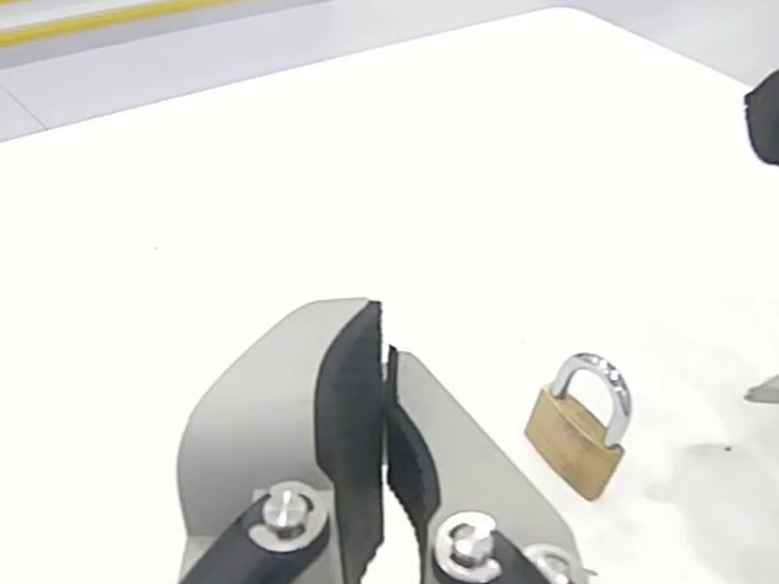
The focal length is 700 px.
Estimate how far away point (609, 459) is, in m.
0.287
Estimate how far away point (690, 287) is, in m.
0.418
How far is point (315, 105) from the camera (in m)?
0.523
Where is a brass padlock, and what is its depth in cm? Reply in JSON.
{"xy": [581, 446], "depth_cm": 29.5}
